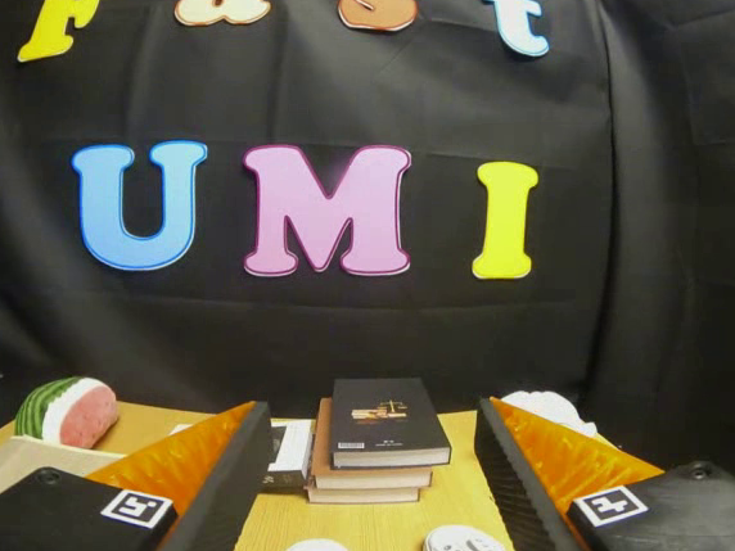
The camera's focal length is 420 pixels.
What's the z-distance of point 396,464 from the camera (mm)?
529 millimeters, roughly.

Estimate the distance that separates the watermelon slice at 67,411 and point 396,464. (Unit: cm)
Straight line: 53.9 centimeters.

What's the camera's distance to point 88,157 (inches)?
Approximately 30.5 inches.

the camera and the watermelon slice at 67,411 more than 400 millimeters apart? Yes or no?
yes

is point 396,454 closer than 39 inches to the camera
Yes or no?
yes

